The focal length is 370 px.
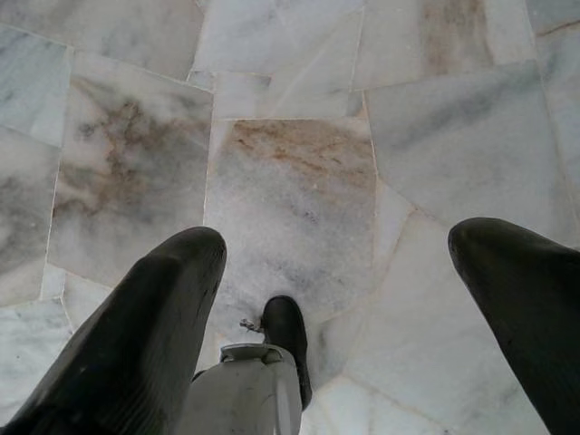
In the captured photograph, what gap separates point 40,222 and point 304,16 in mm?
650

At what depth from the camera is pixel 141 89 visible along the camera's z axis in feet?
2.350

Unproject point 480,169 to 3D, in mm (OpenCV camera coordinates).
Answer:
(334, -78, 643)

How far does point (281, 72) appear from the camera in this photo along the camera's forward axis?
2.266 ft

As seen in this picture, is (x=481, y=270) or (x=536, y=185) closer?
(x=481, y=270)

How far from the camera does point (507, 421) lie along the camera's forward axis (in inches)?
23.91

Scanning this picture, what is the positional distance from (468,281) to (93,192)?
748 mm

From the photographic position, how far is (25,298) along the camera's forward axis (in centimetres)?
69.7

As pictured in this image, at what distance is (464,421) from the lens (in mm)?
613

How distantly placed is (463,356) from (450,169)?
1.064ft

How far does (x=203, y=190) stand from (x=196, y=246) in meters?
0.616

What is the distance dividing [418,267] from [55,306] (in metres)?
0.678

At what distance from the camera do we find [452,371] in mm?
620

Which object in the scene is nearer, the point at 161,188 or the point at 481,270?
the point at 481,270

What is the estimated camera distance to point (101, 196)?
0.701m

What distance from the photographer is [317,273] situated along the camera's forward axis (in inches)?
25.59

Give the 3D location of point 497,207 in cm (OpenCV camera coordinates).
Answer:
(36.1, -1.2, 63.5)

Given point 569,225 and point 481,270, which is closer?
point 481,270

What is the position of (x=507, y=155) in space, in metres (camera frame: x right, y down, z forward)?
(0.381, -0.103, 0.642)

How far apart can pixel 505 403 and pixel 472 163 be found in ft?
1.348

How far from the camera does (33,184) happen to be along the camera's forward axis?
2.356 ft
